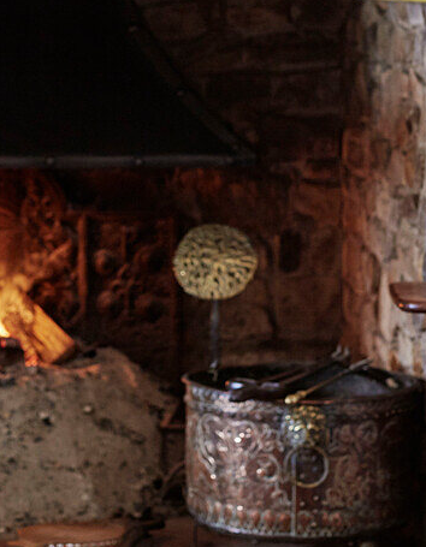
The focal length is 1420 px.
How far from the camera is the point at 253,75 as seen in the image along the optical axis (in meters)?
4.21

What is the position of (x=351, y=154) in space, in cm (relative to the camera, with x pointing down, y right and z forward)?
(-34, 39, 407)

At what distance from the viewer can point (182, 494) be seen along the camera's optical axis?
3.94 m

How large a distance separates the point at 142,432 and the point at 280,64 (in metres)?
1.16

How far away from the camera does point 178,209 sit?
424cm

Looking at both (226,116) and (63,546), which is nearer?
(63,546)

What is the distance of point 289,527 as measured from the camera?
10.6 feet

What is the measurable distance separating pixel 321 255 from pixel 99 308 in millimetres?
684

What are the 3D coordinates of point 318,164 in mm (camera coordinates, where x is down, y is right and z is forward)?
(-326, 312, 4238)

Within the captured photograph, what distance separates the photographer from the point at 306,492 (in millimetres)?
3205

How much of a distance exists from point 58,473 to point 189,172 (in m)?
1.00

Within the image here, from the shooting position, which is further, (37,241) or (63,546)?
(37,241)

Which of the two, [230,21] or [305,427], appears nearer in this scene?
[305,427]

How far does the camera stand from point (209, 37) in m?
4.20

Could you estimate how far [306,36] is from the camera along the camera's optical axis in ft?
13.7

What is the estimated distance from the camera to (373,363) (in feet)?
12.6

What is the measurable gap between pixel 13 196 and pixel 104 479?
912 mm

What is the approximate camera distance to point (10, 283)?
164 inches

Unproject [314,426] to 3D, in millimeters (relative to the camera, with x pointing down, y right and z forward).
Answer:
(335, 222, 3179)

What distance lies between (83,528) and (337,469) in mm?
735

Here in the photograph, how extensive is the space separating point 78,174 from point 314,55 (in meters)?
0.78
